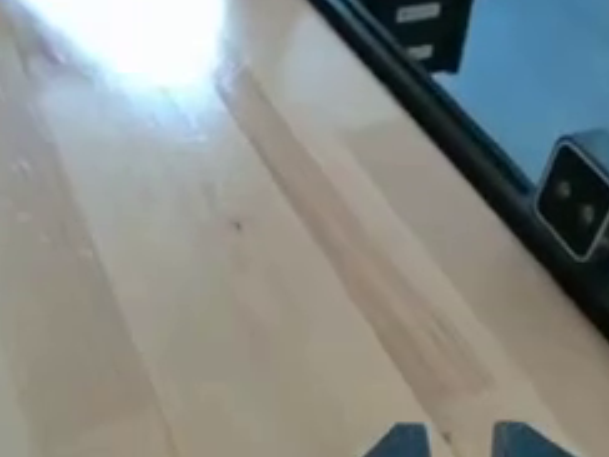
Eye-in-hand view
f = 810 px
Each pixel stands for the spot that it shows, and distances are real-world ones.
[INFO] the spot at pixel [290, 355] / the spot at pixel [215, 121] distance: 17 centimetres
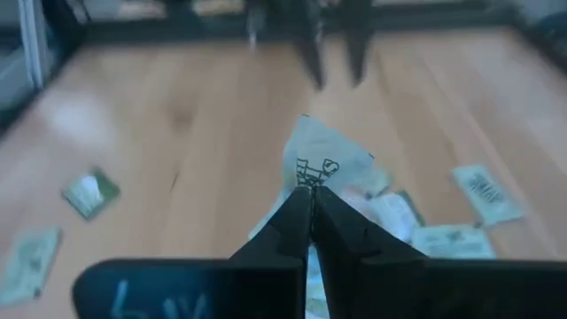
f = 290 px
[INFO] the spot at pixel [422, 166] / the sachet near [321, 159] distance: 22 centimetres
